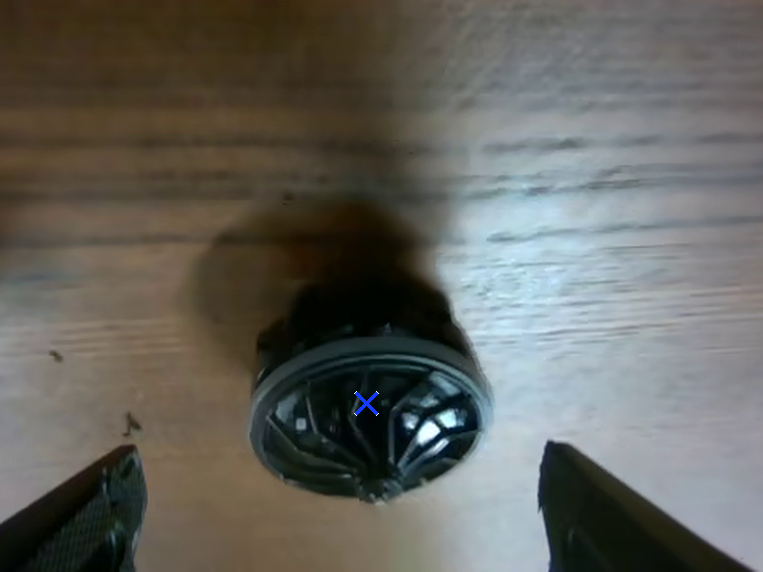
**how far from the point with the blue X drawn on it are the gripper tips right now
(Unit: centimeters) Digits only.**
1.4

